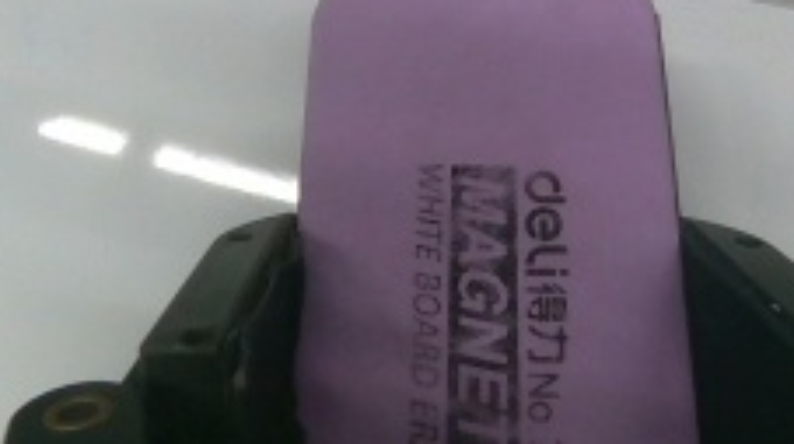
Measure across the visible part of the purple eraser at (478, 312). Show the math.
Physical size: about 4.2 cm
Endpoints: (306, 312), (683, 312)
Size in pixels = 683 - 306 = 377 px
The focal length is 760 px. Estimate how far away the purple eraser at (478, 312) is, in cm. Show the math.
Depth = focal length * physical size / size in pixels = 760 * 4.2 / 377 = 8.5 cm
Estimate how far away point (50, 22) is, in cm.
15.4
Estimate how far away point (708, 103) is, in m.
0.14
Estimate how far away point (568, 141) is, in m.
0.09
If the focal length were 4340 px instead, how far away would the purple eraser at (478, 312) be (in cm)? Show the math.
Depth = focal length * physical size / size in pixels = 4340 * 4.2 / 377 = 48.4 cm
